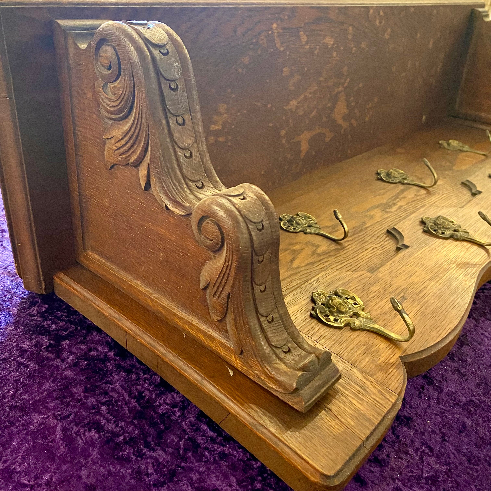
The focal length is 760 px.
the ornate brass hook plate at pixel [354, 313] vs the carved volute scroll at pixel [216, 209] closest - The carved volute scroll
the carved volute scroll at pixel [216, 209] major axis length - 333 mm
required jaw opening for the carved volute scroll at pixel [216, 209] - 63 mm
